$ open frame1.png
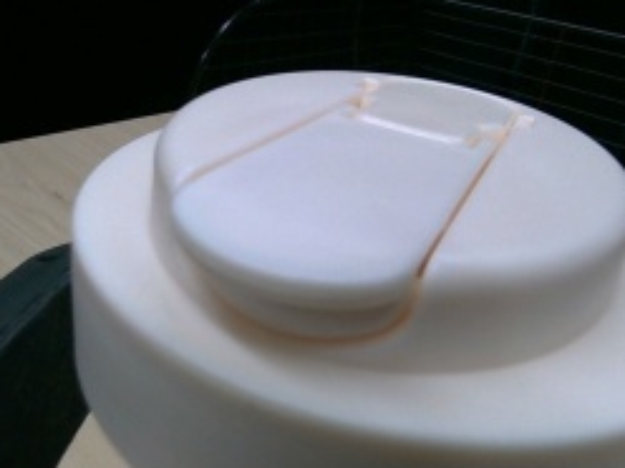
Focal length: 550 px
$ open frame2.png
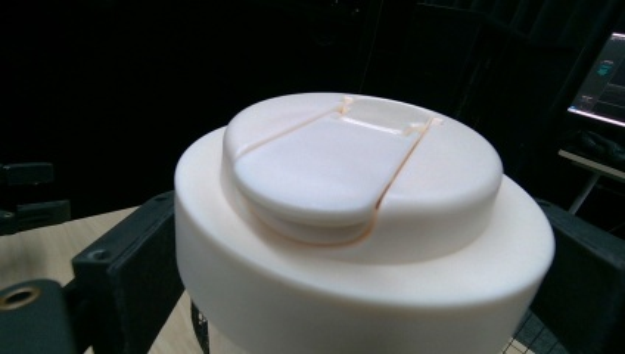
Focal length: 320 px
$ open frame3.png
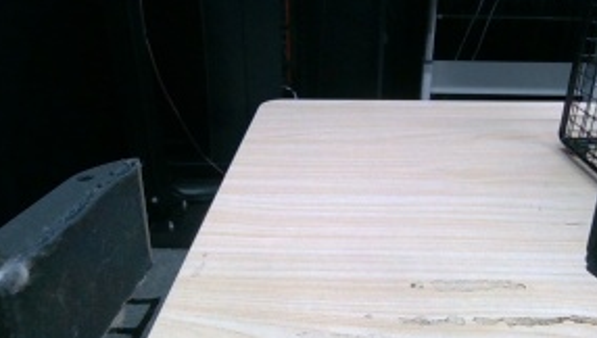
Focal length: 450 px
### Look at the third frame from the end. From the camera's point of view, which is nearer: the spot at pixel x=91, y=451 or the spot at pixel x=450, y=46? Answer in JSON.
{"value": "spot at pixel x=91, y=451"}

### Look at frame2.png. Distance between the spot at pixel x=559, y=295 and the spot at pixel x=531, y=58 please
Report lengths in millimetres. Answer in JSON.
{"value_mm": 1620}

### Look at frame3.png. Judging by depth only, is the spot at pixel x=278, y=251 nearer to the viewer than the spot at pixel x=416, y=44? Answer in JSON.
{"value": true}

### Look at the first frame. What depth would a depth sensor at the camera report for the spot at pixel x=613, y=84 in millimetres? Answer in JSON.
{"value_mm": 1514}

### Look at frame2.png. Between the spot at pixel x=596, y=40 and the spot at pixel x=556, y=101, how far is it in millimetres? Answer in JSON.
{"value_mm": 297}

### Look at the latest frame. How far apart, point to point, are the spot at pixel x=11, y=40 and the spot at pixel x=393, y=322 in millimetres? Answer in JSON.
{"value_mm": 1093}

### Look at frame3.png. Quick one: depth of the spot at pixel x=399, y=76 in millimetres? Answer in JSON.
{"value_mm": 1960}

